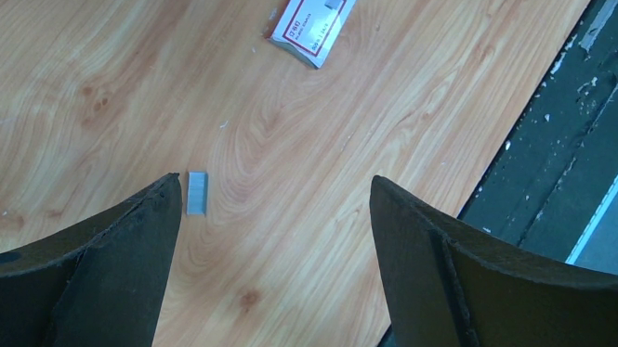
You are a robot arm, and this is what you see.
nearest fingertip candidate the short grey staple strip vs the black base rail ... The short grey staple strip.
